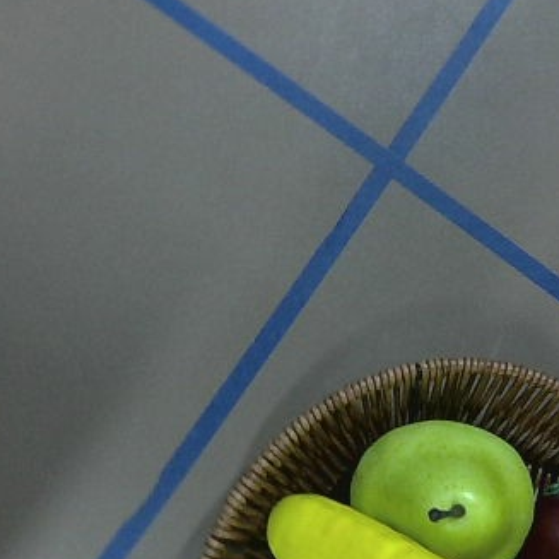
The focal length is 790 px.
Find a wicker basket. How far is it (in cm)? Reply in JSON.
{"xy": [551, 421], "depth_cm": 36.1}
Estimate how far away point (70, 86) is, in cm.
34.9
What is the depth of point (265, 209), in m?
0.365
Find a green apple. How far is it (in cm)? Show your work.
Pixel: (441, 481)
Edge pixels: (374, 442), (528, 531)
Size in pixels = sqrt((528 - 374)^2 + (531 - 442)^2) = 178 px
Real size: about 7.2 cm
Depth = focal length * real size / size in pixels = 790 * 7.2 / 178 = 32.0 cm
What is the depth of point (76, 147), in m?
0.349
